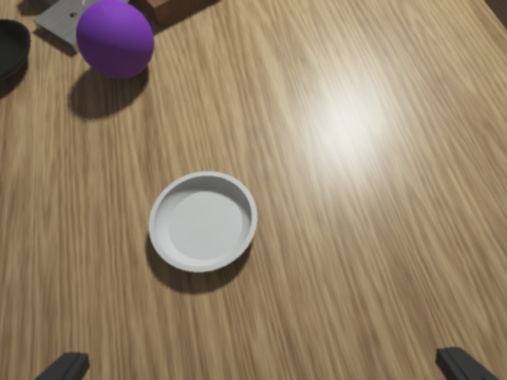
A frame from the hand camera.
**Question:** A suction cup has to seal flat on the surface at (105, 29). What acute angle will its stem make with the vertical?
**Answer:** 34 degrees

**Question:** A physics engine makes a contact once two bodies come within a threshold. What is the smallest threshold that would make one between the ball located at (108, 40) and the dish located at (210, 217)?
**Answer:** 12.3 cm

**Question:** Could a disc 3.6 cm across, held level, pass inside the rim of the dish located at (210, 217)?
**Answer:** Yes

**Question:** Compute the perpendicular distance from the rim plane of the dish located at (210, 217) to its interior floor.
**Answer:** 1.1 cm

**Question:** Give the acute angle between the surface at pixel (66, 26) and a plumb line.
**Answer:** 90 degrees

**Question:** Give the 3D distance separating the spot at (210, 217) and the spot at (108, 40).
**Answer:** 17.8 cm

